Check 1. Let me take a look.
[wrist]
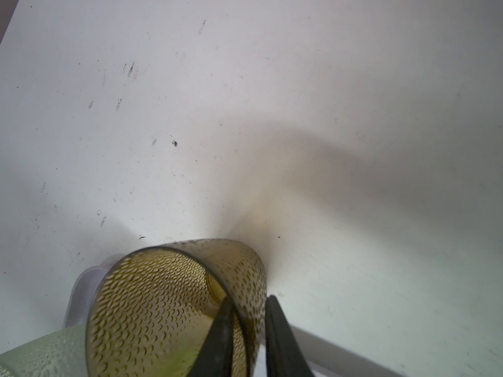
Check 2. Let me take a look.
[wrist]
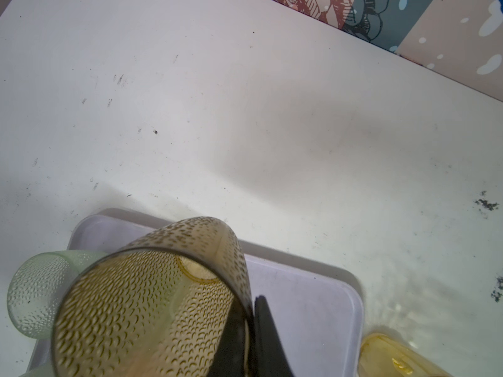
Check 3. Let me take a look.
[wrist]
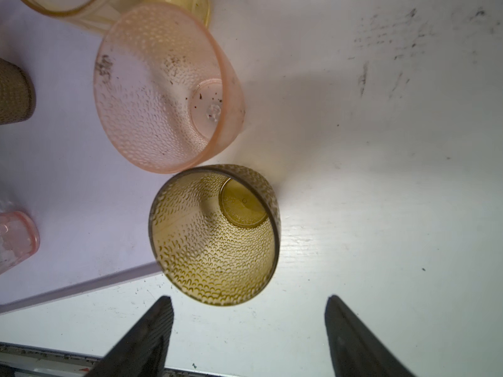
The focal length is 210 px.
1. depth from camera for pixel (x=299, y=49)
approximately 15.0 cm
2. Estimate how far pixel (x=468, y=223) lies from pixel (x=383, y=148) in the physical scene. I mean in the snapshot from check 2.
approximately 14.0 cm
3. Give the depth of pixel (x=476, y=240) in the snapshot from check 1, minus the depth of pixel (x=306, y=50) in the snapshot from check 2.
-17.7 cm
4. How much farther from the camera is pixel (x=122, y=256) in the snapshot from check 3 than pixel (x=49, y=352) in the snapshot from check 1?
7.9 cm
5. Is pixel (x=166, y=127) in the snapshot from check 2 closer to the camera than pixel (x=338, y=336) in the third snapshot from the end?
nope
